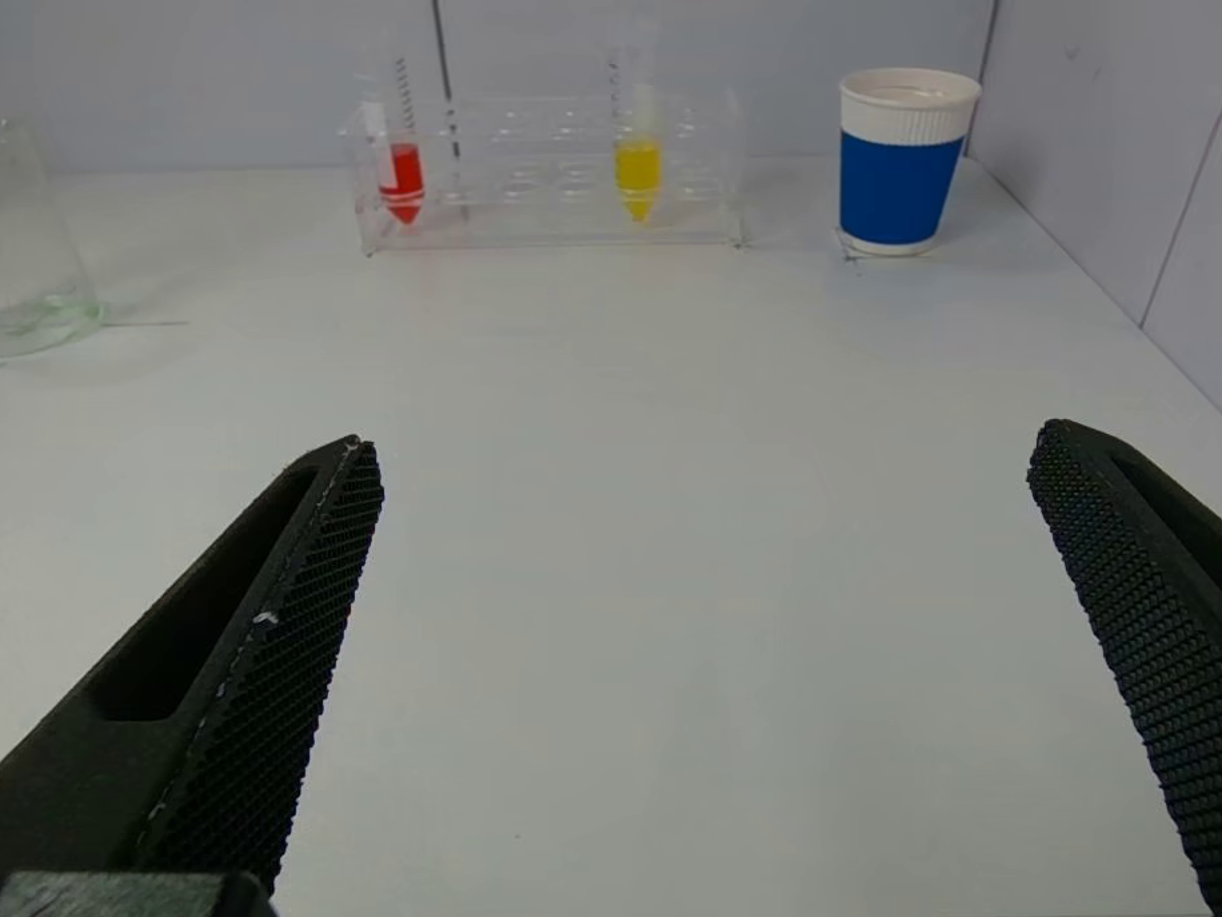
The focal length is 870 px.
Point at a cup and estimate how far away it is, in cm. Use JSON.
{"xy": [907, 104], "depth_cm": 46.0}
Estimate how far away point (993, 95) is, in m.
0.629
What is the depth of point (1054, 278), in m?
0.500
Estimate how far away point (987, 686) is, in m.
0.270
